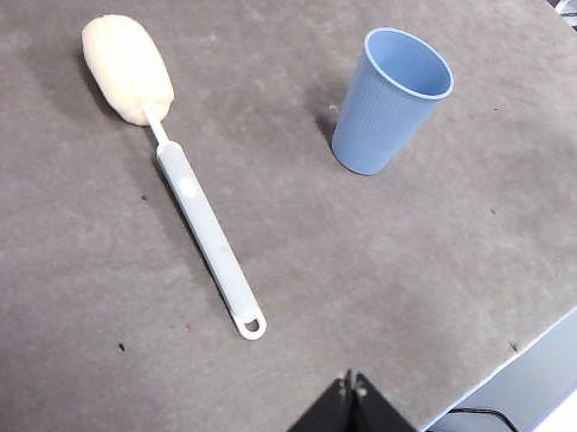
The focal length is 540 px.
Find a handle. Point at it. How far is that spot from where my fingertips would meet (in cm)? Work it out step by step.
Where the fingertips would meet: pixel (351, 392), depth ≈ 13.3 cm
Handle: pixel (245, 313), depth ≈ 37.3 cm
Forward = object depth - fingertip depth = 37.3 - 13.3 = 24.0 cm
Right of the fingertips ≈ -7.3 cm
Down from the fingertips ≈ -0.6 cm
Straight-line distance = √(forward² + right² + down²) = √(24.0² + (-7.3)² + (-0.6)²) = 25.1 cm
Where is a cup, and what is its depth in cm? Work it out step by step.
Pixel: (374, 111)
Opposite edges: (370, 174), (417, 38)
Span in the image = √((417 - 370)² + (174 - 38)²) = 144 px
True span ≈ 12.2 cm
Depth = focal length × true span / span in the image = 540 × 12.2 / 144 = 45.8 cm
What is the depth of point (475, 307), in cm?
48.3
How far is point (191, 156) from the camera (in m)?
0.436
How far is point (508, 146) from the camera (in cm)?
64.8
